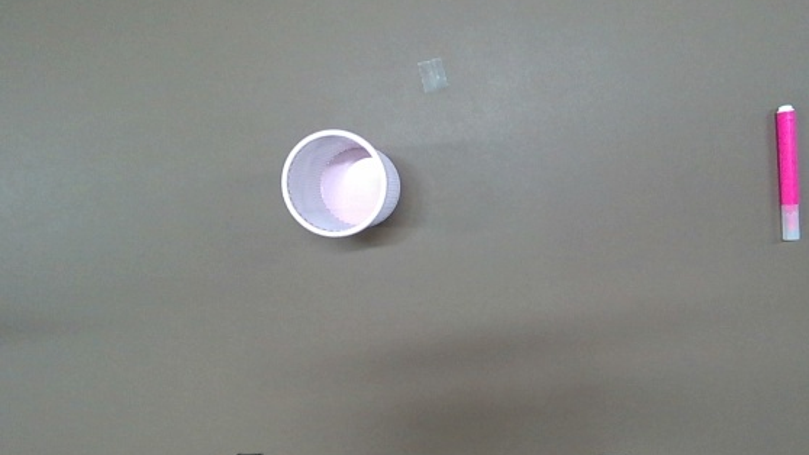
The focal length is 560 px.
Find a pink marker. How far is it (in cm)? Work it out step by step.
Pixel: (787, 149)
Edge pixels: (785, 105), (792, 239)
Apparent size = sqrt((792 - 785)^2 + (239 - 105)^2) = 134 px
Actual size: about 13.1 cm
Distance = focal length * actual size / apparent size = 560 * 13.1 / 134 = 54.7 cm
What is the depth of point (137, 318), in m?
0.59
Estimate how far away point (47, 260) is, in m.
0.59
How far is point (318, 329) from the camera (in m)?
0.59
